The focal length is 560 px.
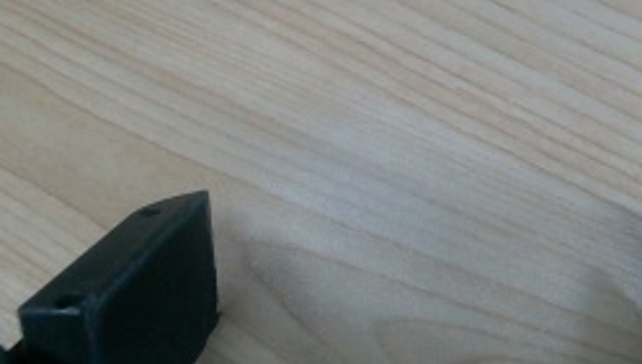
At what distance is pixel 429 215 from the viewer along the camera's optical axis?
0.363 feet

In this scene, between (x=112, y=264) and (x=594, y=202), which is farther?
(x=594, y=202)

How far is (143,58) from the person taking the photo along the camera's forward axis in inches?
5.40

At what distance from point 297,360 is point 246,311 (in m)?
0.01

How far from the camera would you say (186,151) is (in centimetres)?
12.3

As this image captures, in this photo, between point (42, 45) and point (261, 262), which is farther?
point (42, 45)

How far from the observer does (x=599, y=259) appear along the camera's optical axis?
4.04 inches

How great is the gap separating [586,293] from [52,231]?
0.10m

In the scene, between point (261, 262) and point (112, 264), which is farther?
point (261, 262)

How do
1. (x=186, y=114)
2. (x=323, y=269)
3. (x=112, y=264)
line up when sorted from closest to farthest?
(x=112, y=264) → (x=323, y=269) → (x=186, y=114)

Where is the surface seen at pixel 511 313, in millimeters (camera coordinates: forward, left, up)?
(99, -35, -24)

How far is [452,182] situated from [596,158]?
3.2 centimetres

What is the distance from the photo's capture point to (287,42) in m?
0.14

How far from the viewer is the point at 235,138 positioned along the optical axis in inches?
4.86

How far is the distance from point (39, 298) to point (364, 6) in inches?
4.11

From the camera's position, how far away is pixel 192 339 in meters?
0.08

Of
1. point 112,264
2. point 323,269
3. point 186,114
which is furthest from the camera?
point 186,114

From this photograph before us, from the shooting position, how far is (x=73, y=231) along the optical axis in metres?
0.12

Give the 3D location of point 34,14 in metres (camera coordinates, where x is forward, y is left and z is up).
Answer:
(0.147, 0.070, 0.041)

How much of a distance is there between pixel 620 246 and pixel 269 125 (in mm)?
77

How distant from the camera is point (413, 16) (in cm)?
13.8

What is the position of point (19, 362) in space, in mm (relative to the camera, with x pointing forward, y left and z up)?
(63, 32, -20)
